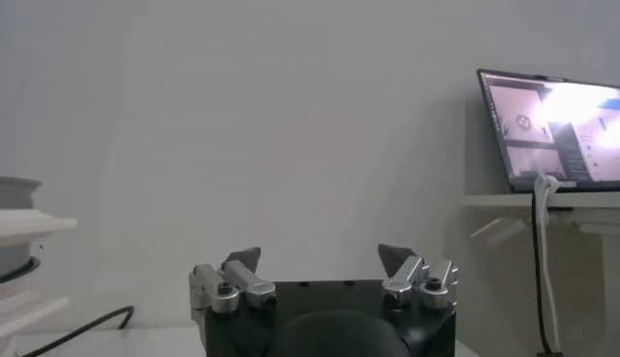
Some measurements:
Of the point at column 478, row 202 and the point at column 598, row 292, the more distant from the viewpoint is the point at column 598, row 292.
The distance of the point at column 407, row 111 from the point at column 598, row 292 is about 22 in.
Relative to the camera, the point at column 125, row 242 sits at a depth of 21 in.
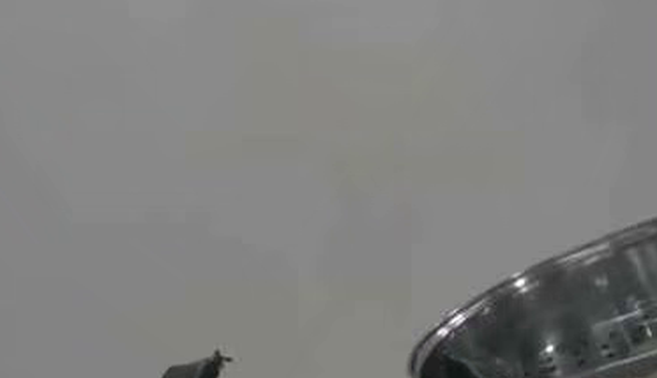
Of the point at column 539, row 7 and the point at column 29, row 283, the more distant from the viewpoint is the point at column 539, row 7.
The distance of the point at column 539, row 7 from the point at column 29, row 283 is about 28 in.
Relative to the camera, the point at column 463, row 27 sits at a depth of 30 in.
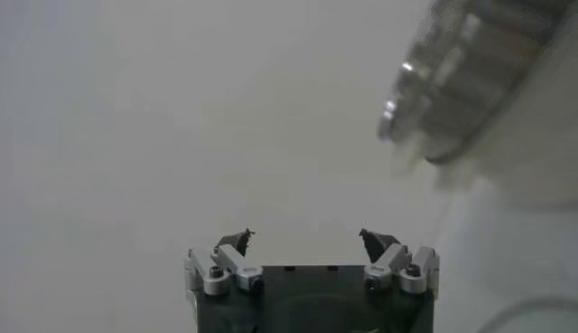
Of the point at column 77, row 63 and the point at column 524, row 199, the more distant from the viewpoint is the point at column 77, row 63.
The distance of the point at column 271, row 174 from the point at column 77, row 63 is about 20 in.
Relative to the camera, the point at column 271, row 174 sits at a depth of 25 in.
